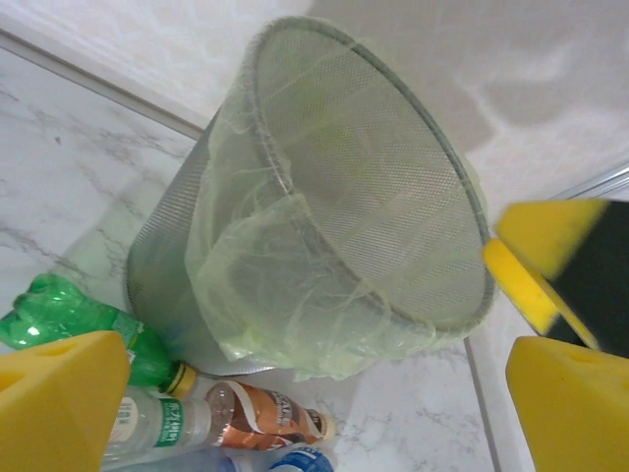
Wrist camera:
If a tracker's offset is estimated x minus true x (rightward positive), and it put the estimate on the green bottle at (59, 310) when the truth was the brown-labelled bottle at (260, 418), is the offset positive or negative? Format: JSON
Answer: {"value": "negative"}
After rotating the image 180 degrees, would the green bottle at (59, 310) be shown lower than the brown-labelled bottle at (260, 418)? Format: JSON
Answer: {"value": "yes"}
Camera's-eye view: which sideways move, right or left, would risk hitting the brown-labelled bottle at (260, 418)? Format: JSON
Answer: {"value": "left"}
